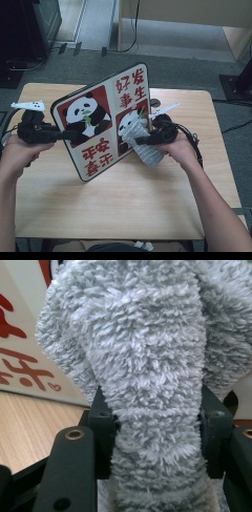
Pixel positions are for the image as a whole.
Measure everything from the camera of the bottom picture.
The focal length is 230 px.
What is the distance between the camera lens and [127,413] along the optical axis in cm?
8.0

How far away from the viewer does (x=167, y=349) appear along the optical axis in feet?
0.250

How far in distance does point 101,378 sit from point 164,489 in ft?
0.147

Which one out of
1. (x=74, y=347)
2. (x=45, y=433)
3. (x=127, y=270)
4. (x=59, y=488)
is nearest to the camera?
(x=59, y=488)

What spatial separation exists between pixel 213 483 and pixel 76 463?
51 millimetres

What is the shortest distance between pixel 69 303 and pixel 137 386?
0.123 ft

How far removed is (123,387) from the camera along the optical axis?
8.1cm

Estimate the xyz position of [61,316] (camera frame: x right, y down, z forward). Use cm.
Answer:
(-2.4, -2.6, 8.6)

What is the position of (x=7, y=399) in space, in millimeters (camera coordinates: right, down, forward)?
(-121, 14, 235)

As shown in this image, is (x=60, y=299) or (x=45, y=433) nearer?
(x=60, y=299)

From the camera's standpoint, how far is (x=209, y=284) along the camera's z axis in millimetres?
74

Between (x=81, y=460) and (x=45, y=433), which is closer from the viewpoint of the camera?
(x=81, y=460)

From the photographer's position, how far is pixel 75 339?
0.091 metres

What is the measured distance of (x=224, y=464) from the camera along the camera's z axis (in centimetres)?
7.6

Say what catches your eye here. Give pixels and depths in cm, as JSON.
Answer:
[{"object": "cloth", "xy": [156, 365], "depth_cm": 7.6}]

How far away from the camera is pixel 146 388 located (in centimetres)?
7.8

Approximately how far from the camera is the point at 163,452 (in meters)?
0.078
